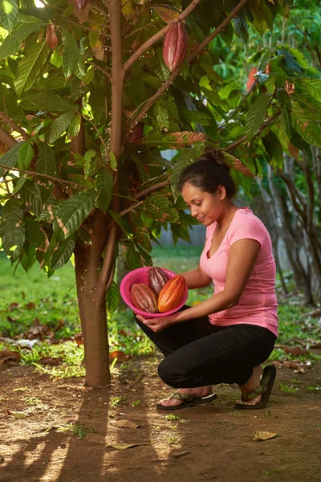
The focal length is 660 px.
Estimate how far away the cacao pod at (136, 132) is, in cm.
307.0
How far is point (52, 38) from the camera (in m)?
2.404
